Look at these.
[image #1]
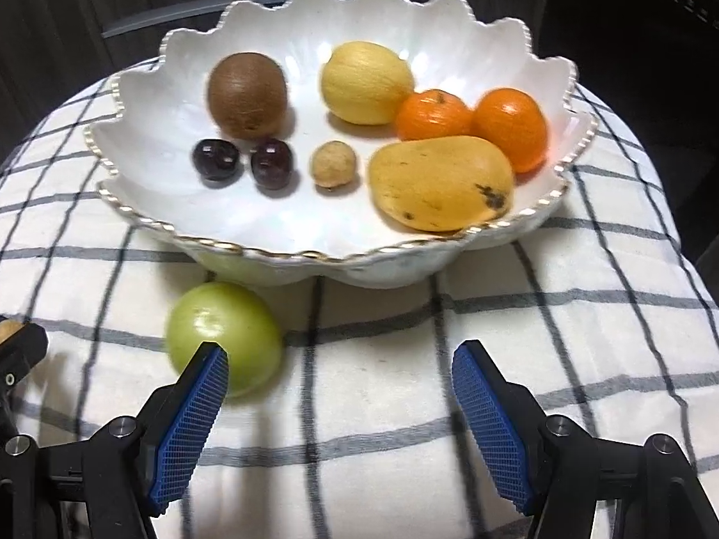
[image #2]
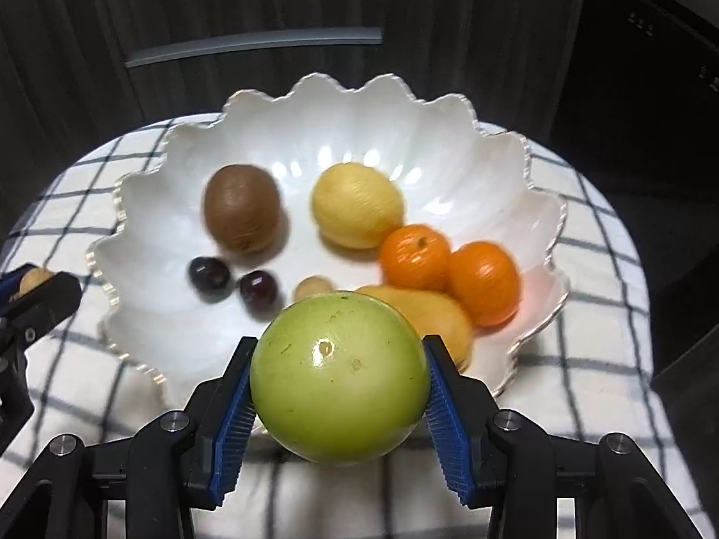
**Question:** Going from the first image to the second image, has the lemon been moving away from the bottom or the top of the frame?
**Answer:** the top

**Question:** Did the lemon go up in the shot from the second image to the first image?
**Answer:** yes

